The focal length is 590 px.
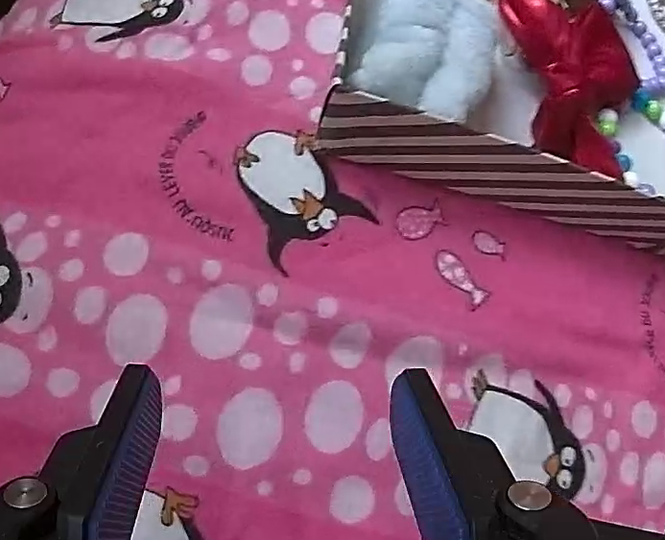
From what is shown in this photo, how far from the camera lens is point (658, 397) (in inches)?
7.97

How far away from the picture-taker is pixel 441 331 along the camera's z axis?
19.1 cm

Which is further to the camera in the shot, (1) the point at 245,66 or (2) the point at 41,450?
(1) the point at 245,66

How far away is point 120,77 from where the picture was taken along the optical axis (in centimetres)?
19.9

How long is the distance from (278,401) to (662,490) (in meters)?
0.15

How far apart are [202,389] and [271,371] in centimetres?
2.1

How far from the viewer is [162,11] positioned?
0.697 feet

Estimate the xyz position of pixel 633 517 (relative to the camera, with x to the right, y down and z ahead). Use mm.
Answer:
(110, 89, 181)

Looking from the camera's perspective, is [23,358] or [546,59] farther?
[546,59]

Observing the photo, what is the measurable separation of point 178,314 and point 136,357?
18 millimetres

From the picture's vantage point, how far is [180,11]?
21.6 cm

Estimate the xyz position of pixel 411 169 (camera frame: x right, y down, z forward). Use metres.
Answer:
(0.028, -0.035, 0.205)

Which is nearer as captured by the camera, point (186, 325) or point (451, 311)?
point (186, 325)

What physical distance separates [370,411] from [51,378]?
0.309ft

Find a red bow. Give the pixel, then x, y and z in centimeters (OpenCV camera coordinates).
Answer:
(563, 66), at (9.7, -8.2, 22.1)

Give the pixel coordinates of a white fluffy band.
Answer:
(425,38)

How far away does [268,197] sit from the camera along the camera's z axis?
19.5 cm

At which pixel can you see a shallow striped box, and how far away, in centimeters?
[483,165], 19.4 centimeters

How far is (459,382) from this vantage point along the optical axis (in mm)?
186

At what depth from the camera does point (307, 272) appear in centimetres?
18.8
